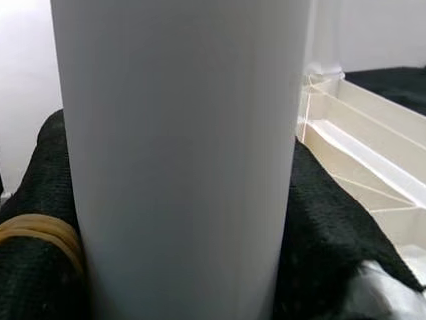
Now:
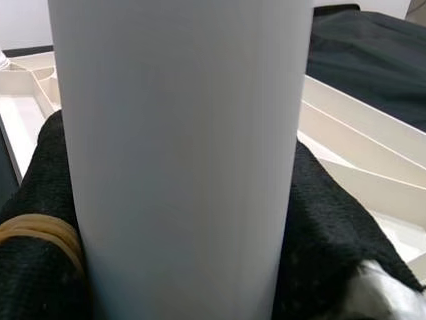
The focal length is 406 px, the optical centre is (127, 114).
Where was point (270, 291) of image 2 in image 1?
on the gripper
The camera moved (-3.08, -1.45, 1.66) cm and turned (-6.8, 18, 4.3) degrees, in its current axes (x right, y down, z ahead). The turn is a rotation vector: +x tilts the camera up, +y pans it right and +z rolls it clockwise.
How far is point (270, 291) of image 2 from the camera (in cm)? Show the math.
Same point in image 1: it moves with the camera, so can't triangulate
Depth by eye ≈ 6.2 cm
